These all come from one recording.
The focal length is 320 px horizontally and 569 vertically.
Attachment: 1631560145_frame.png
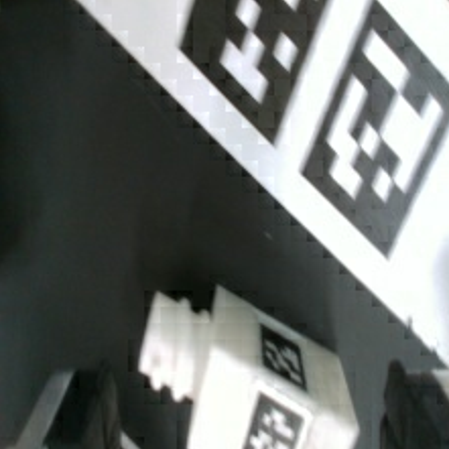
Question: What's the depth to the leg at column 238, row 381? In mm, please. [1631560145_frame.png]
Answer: 128

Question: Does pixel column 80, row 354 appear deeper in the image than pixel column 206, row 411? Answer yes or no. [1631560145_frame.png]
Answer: yes

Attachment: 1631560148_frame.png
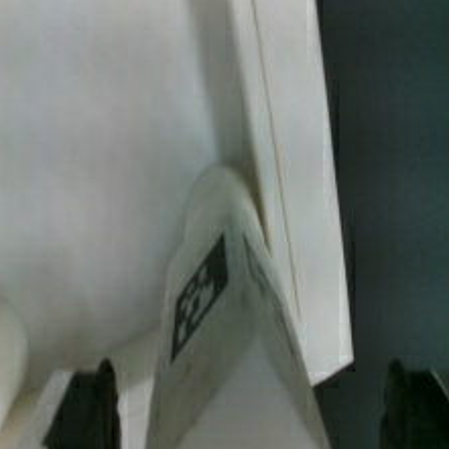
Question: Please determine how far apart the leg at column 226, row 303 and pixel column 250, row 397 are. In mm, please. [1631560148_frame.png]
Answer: 17

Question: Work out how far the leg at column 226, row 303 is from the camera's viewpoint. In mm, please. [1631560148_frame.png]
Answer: 76

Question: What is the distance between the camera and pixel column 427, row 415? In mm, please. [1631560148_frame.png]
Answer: 70

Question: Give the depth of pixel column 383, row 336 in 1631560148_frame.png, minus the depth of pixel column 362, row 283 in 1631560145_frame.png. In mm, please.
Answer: 25

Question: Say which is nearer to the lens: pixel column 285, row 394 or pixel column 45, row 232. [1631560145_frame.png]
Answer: pixel column 285, row 394

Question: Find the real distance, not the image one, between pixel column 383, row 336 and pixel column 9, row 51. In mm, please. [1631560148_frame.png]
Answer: 196

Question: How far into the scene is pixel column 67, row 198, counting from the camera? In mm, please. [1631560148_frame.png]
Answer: 147

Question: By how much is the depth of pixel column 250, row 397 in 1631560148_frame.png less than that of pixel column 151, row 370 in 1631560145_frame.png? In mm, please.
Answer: 73

